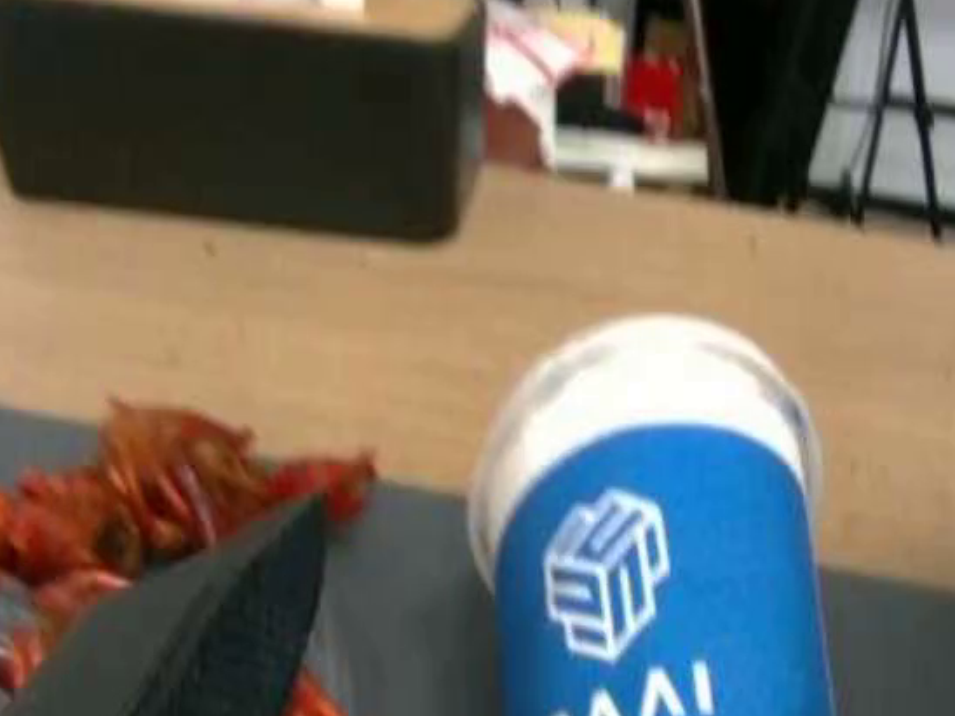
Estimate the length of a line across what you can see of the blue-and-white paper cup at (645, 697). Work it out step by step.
Physical size ~ 6.8 cm
Opposite edges: (506, 711), (829, 680)
Size in the image = sqrt((829 - 506)**2 + (711 - 680)**2) = 324 px
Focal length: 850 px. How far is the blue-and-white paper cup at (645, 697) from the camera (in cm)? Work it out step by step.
Depth = focal length * physical size / size in the image = 850 * 6.8 / 324 = 17.8 cm
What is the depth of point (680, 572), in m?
0.172
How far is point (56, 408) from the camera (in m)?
0.317
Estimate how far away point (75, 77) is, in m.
0.386
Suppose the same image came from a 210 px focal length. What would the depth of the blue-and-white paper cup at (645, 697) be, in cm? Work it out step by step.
Depth = focal length * physical size / size in the image = 210 * 6.8 / 324 = 4.4 cm
